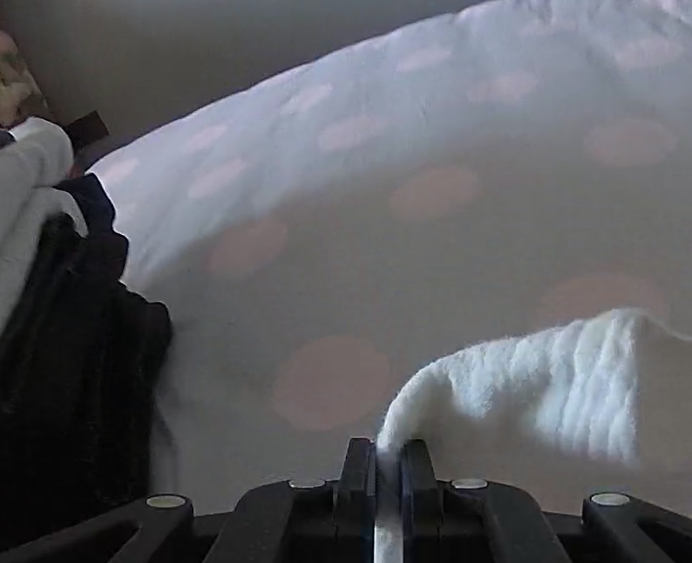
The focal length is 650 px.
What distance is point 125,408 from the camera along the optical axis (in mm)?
351

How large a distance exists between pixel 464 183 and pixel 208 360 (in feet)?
0.720

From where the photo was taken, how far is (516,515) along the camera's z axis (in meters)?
0.092

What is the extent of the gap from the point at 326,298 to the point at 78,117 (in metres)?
1.656

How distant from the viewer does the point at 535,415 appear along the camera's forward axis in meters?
0.164

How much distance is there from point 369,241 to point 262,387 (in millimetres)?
134

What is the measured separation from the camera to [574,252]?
0.354 meters

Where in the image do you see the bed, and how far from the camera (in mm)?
(650,85), 485 mm

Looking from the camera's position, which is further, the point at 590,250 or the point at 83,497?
the point at 590,250

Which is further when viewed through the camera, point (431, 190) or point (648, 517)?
point (431, 190)

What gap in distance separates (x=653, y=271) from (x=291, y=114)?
0.512 m

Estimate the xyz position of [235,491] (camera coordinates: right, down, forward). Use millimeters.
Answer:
(-57, 106, 313)

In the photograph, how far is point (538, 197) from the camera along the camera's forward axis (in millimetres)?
412

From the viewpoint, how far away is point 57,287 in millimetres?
365

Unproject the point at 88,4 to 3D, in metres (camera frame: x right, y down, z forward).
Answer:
(-0.721, -0.762, 1.576)

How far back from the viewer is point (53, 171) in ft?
1.458

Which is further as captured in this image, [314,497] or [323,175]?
[323,175]

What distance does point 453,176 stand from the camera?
47.3cm
